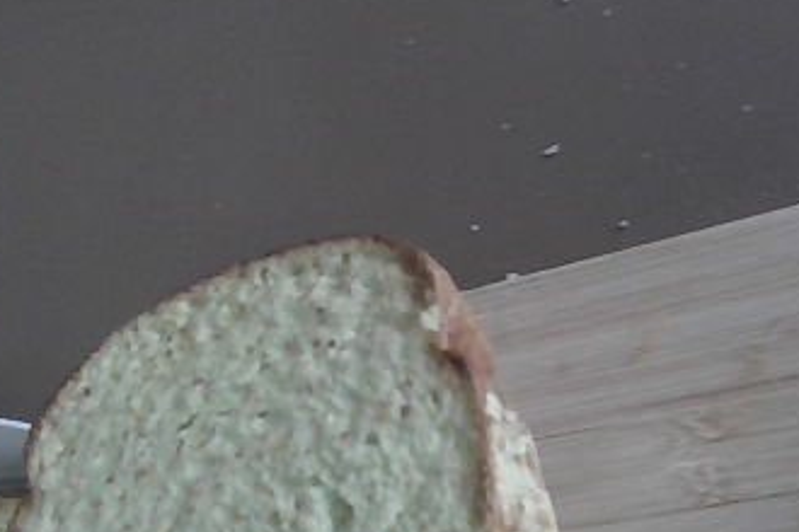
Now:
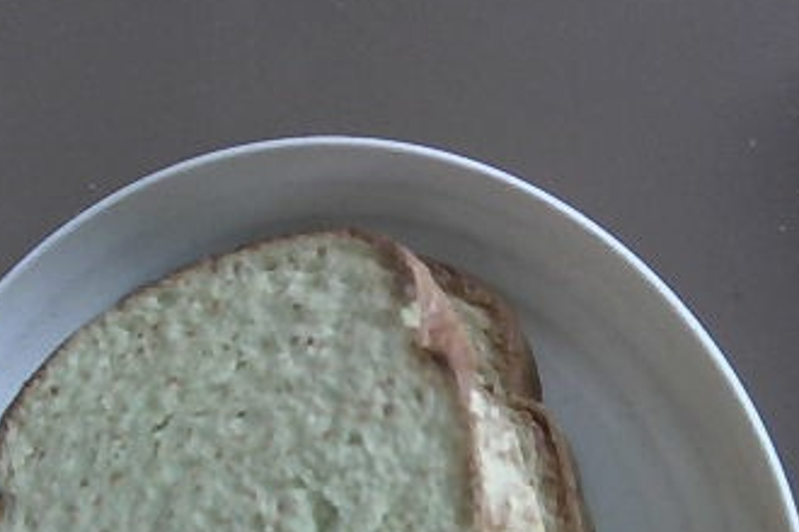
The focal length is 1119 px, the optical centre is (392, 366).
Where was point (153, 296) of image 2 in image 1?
moved
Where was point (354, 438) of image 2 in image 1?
moved
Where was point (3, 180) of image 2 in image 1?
out of view
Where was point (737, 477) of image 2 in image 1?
out of view
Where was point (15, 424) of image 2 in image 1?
moved
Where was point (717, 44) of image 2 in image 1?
hidden
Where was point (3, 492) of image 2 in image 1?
moved
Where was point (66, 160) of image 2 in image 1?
out of view
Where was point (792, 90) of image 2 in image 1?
hidden
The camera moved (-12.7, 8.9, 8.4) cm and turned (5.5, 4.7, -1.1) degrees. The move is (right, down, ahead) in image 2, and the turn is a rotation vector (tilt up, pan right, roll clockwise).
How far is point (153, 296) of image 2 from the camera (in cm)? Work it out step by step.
Match in image 1: it moved, so can't triangulate
Depth ≈ 22.0 cm
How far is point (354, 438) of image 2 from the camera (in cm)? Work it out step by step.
Match in image 1: it moved, so can't triangulate
Depth ≈ 19.3 cm
